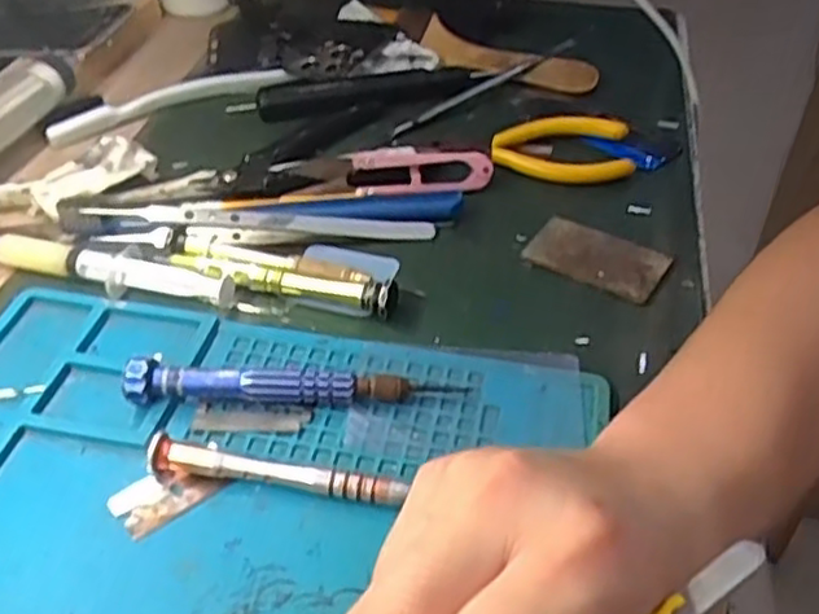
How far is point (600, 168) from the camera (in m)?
0.427
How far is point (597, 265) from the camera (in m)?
0.366
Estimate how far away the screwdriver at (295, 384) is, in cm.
30.1
